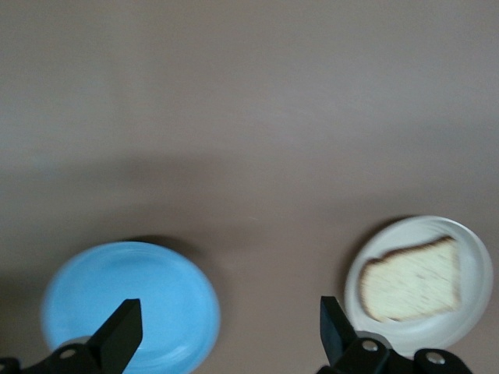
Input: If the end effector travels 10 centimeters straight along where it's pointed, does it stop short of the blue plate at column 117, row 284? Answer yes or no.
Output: yes
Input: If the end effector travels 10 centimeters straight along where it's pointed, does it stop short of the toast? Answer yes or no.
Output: yes
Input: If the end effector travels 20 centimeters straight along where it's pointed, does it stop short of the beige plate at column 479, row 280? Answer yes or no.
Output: yes
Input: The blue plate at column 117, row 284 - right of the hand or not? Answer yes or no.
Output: no
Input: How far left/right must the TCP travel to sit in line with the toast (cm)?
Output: Probably 22.9 centimeters right.
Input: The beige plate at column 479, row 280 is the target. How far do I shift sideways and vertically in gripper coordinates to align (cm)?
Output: Move 32.5 centimeters right and 8.5 centimeters down.
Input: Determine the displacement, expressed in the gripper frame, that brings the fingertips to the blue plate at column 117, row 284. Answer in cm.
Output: Move 15.7 centimeters left, 7.3 centimeters down and 20.3 centimeters forward.
